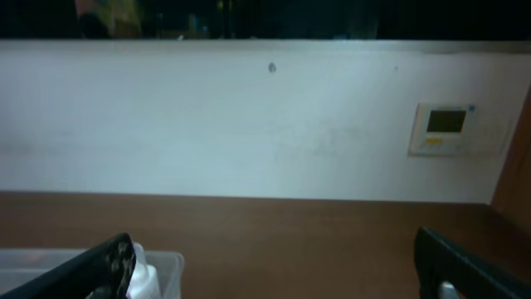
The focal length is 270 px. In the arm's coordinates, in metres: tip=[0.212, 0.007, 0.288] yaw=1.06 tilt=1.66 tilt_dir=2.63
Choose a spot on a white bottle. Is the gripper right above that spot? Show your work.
White bottle: at (143, 281)
Going straight down, the gripper lands: below the picture
Offset right in the picture ≈ -0.139 m
Offset up in the picture ≈ 0.165 m
Picture right, in the arm's axes = (cos(yaw), sin(yaw)) = (cos(1.06), sin(1.06)) = (0.489, 0.872)
Picture up, in the arm's axes = (-sin(yaw), cos(yaw)) = (-0.872, 0.489)
Move = offset right * picture right + offset up * picture up = -0.139 * (0.489, 0.872) + 0.165 * (-0.872, 0.489) = (-0.212, -0.041) m
Target = tip + move = (0.212, 0.007) + (-0.212, -0.041) = (0.000, -0.034) m
Distance to move = sqrt((-0.212)^2 + (-0.041)^2) = 0.216 m
Lined up (within 0.02 m)? 0.216 >= 0.02, so no
